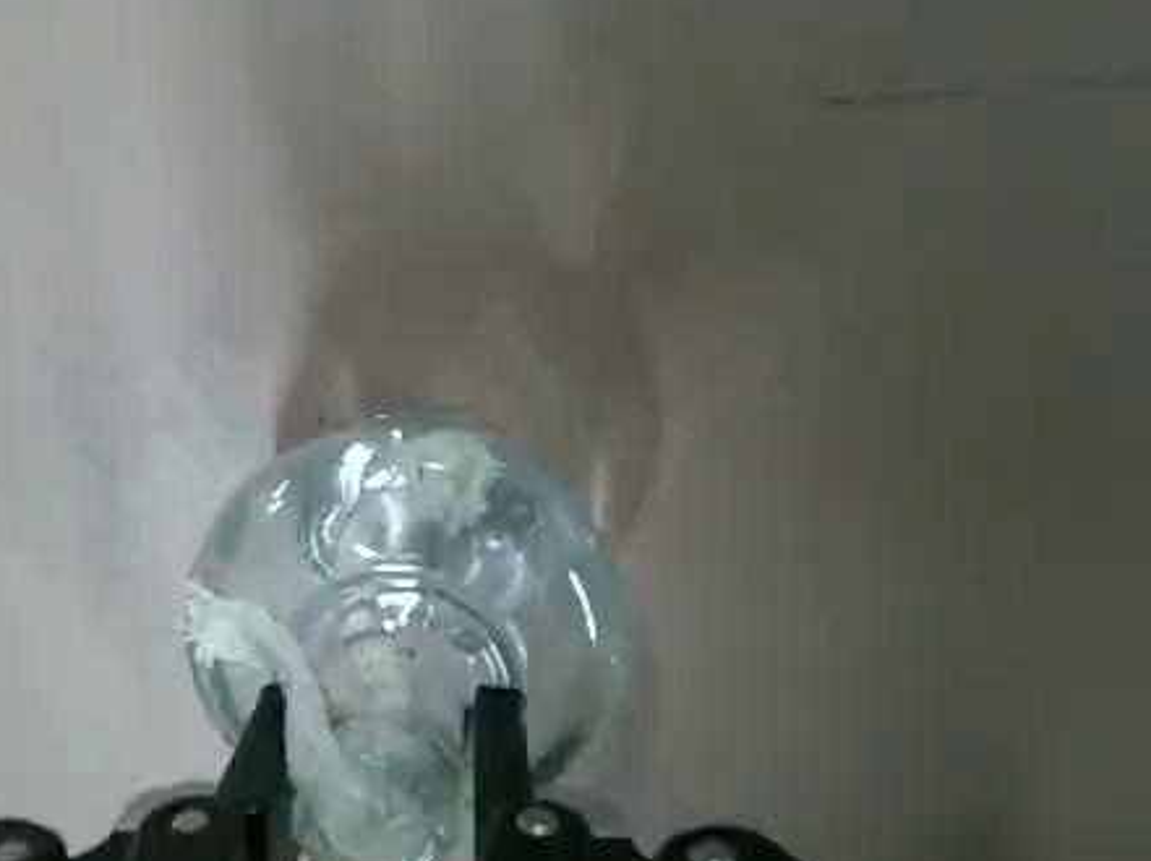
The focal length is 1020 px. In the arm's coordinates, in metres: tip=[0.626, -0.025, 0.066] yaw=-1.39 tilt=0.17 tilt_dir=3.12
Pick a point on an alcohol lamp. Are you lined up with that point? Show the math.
Alcohol lamp: at (395, 611)
Going straight down, the gripper lands at: (394, 739)
Gap right in the picture ≈ -0.001 m
Gap up in the picture ≈ 0.014 m
Picture right, in the arm's axes = (cos(yaw), sin(yaw)) = (cos(-1.39), sin(-1.39)) = (0.180, -0.984)
Picture up, in the arm's axes = (-sin(yaw), cos(yaw)) = (0.984, 0.180)
Move = gap right * picture right + gap up * picture up = -0.001 * (0.180, -0.984) + 0.014 * (0.984, 0.180) = (0.014, 0.004) m
New position = tip + move = (0.626, -0.025) + (0.014, 0.004) = (0.640, -0.021) m
Distance to move = sqrt(0.014^2 + 0.004^2) = 0.015 m
Lined up (within 0.02 m)? 0.015 < 0.02, so yes
